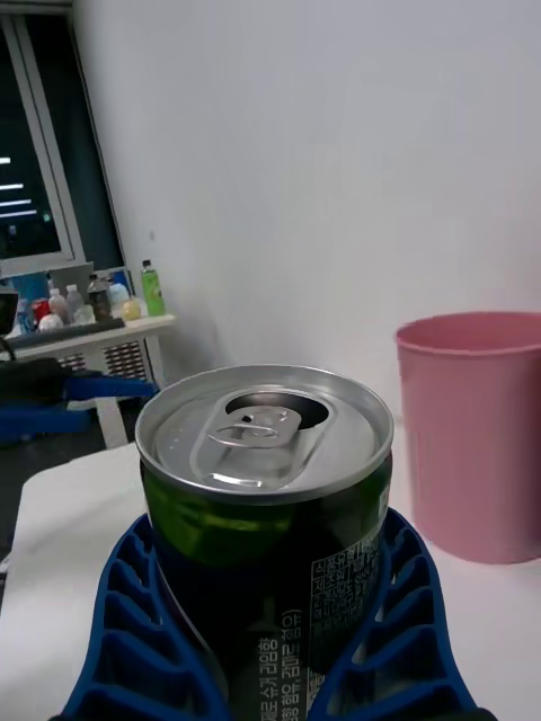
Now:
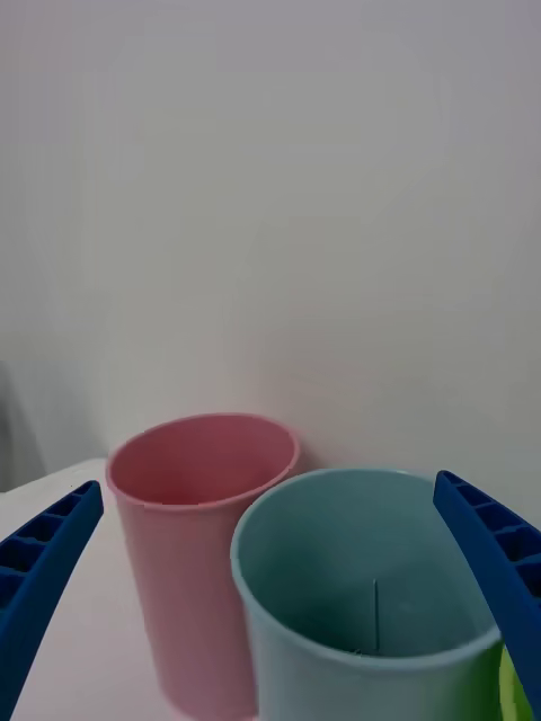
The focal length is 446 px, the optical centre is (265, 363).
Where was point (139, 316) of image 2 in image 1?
[374, 248]
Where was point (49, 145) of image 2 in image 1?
[288, 112]
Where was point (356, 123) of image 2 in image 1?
out of view
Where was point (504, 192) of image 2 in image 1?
out of view
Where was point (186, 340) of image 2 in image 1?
[429, 260]
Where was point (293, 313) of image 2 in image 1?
out of view
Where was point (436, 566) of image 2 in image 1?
out of view
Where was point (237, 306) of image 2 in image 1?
[495, 215]
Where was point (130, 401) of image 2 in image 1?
[354, 332]
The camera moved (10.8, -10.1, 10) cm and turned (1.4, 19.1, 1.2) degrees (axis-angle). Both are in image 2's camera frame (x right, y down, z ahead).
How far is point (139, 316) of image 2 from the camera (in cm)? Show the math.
In image 1: (374, 248)
Lens distortion: small
Without the rotation = (374, 248) rotated by (-1.4, -19.1, -1.2) degrees = (221, 262)
Shift in x = 221 - 139 = 82 px
Pixels from centre = 221 - 265 = -44 px
Depth = (focal length * move right - pixels from centre * move ahead) / shift = (446 * 10.8 - (-44) * 10) / 82 = (4816.8 - (-440)) / 82 = 5256.8 / 82 = 64.1 cm
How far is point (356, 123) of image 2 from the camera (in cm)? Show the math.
In image 1: out of view, so can't triangulate
Depth by eye ≈ 31.2 cm
